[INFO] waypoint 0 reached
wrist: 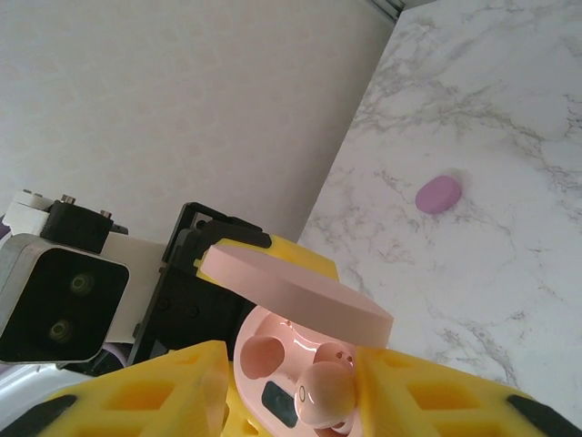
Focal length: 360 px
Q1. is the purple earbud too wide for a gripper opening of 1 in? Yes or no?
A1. yes

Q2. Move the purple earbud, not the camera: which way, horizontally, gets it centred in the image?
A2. left

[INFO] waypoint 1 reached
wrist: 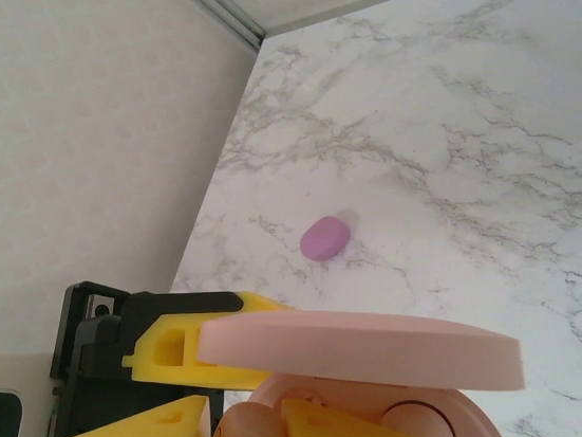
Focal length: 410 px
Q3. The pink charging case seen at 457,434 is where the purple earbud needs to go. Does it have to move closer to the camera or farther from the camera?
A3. closer

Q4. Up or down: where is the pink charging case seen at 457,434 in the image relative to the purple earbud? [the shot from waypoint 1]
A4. down

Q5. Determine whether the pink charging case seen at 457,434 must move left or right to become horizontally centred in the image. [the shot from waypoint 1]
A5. left

